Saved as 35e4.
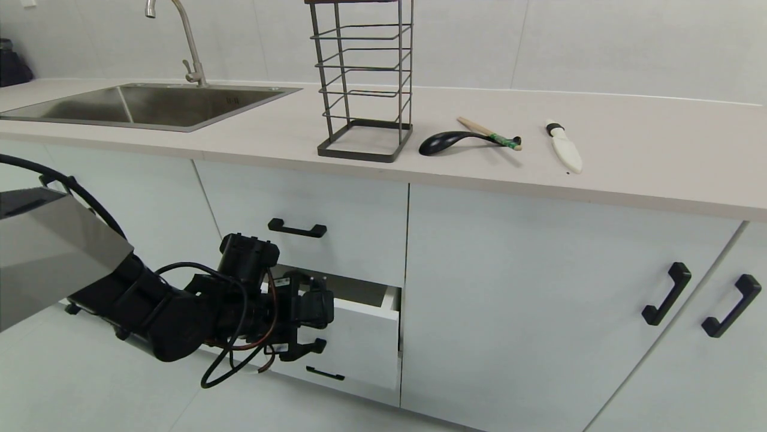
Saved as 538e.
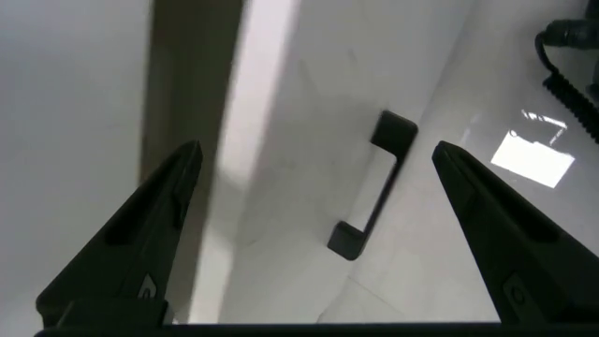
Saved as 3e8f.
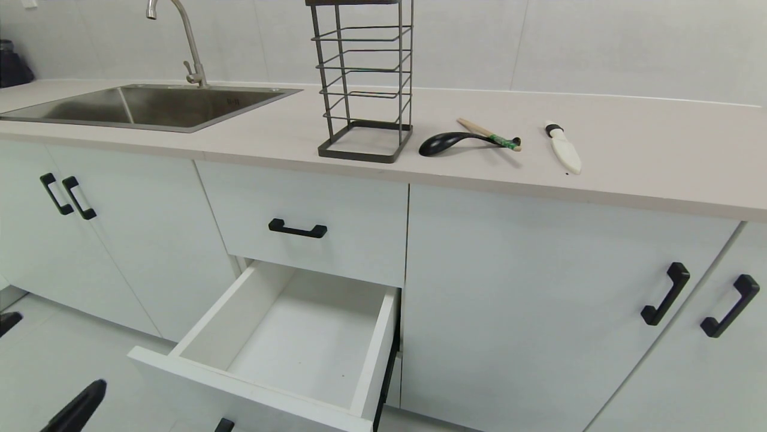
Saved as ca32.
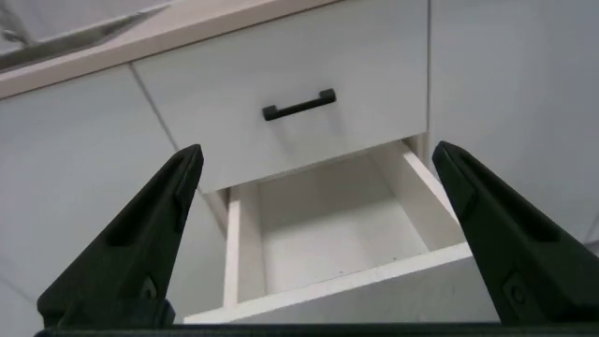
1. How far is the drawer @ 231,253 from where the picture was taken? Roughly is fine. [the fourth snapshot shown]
I'd estimate 434 mm.
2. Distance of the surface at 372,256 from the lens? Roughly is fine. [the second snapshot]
Approximately 681 mm.
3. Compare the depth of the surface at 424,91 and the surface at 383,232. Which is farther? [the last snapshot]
The surface at 383,232 is further away.
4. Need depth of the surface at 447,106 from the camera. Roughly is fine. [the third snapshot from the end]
The depth is 541 mm.
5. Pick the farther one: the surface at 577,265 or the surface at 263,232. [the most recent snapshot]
The surface at 263,232, by depth.
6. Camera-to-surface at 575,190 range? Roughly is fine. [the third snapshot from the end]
Somewhere near 479 mm.
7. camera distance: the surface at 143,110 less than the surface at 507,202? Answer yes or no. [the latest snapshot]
No
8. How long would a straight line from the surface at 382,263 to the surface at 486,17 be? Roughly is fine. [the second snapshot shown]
Close to 498 mm.
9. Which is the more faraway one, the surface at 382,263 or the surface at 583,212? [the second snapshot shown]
The surface at 382,263 is deeper.
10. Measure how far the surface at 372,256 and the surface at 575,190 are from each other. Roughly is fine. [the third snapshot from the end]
Close to 372 mm.
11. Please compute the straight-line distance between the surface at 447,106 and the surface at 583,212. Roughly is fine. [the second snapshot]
Around 260 mm, point to point.
